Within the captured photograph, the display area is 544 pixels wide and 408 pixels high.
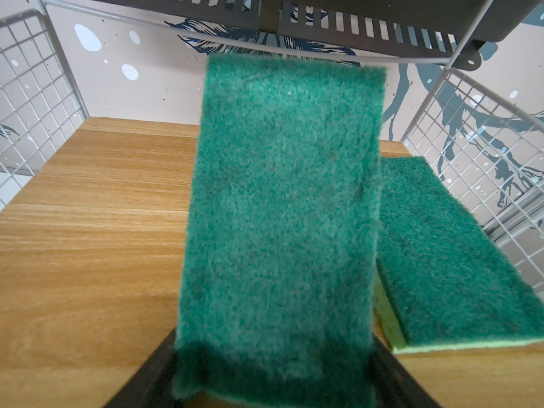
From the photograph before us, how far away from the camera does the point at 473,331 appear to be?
0.097 meters

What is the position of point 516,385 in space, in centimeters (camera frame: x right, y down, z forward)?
(10.8, 7.5, 10.4)

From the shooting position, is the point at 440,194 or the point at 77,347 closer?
the point at 77,347

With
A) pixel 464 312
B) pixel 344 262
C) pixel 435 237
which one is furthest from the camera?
pixel 435 237

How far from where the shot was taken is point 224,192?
3.08 inches

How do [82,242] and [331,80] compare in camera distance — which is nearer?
[331,80]

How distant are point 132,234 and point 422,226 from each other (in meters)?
0.162

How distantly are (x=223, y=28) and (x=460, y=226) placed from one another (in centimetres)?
35.4

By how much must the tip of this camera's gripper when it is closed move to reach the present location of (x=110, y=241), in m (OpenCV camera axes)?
(-0.085, -0.030, 0.028)

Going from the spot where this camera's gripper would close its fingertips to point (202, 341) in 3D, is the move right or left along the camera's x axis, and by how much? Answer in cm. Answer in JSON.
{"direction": "left", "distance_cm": 2.1}

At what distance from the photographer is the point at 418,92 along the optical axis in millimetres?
374

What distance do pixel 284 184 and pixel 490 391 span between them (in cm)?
12.4

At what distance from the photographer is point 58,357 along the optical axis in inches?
3.55

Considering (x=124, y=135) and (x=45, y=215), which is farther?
(x=124, y=135)

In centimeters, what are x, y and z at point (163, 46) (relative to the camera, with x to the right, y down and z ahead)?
(-16.1, -21.8, 33.4)

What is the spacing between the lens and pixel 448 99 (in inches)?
14.84

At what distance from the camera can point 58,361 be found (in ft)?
0.294

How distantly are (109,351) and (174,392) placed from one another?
4.0 cm

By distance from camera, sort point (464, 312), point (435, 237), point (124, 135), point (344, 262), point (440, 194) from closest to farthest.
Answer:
point (344, 262) < point (464, 312) < point (435, 237) < point (440, 194) < point (124, 135)

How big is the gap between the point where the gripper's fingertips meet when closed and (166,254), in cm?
6.5

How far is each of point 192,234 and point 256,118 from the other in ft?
0.141

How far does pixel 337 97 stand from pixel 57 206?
0.532 ft

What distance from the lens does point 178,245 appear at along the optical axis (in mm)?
127

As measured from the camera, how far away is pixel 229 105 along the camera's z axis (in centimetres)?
8.0

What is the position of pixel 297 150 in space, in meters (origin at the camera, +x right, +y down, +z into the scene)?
(0.009, -0.017, 0.079)

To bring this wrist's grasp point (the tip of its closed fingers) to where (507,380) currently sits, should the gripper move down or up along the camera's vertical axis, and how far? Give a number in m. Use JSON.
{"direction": "down", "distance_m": 0.025}

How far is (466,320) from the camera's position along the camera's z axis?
100 mm
